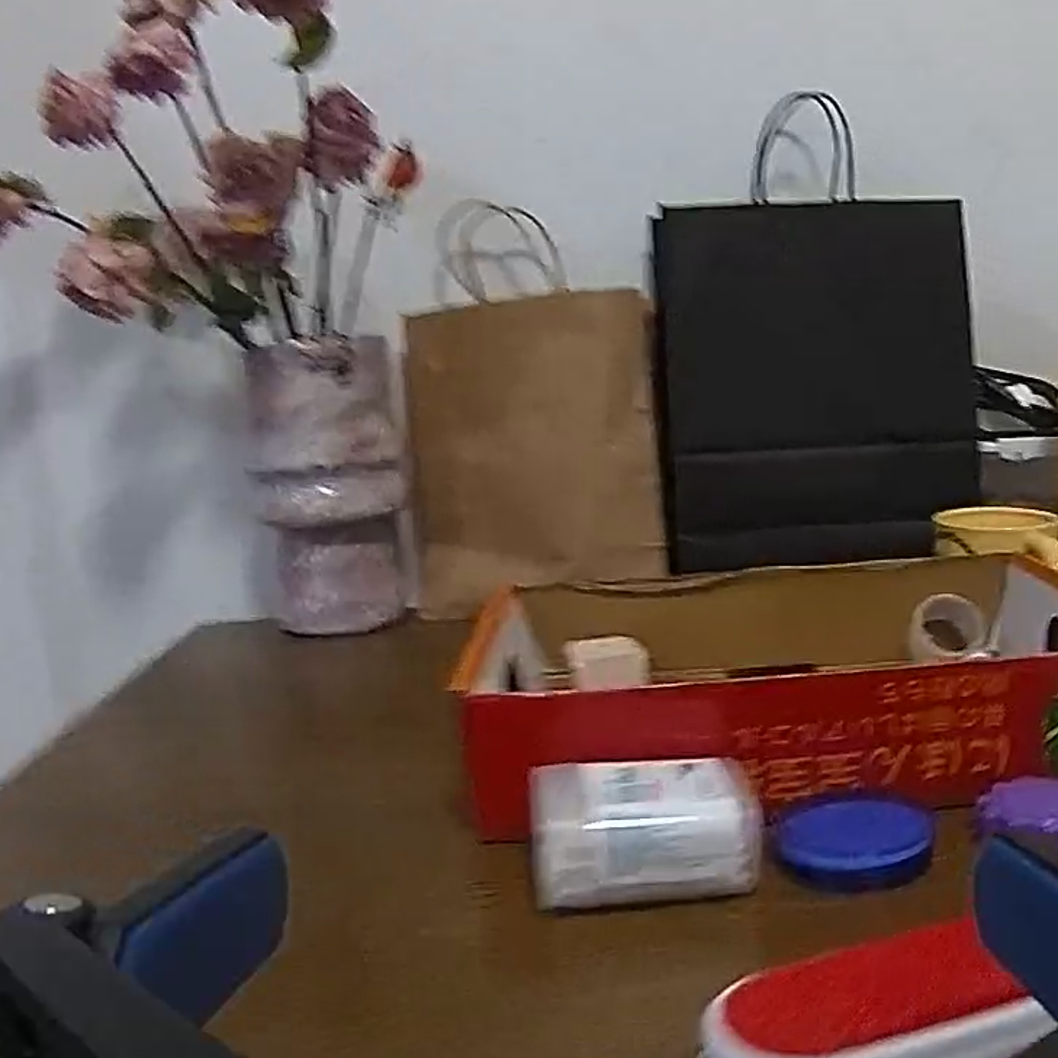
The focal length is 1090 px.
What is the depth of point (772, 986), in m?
0.300
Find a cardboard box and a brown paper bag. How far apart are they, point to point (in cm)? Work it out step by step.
Cardboard box: at (804, 692), depth ~ 45.1 cm
Brown paper bag: at (531, 411), depth ~ 88.0 cm
Difference across the image ~ 23.9 cm
Depth difference = 88.0 - 45.1 = 42.9 cm
Distance = sqrt(difference across the image**2 + depth difference**2) = sqrt(23.9**2 + 42.9**2) = 49.1 cm
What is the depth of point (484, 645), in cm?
54.0
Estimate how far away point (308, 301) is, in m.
0.874
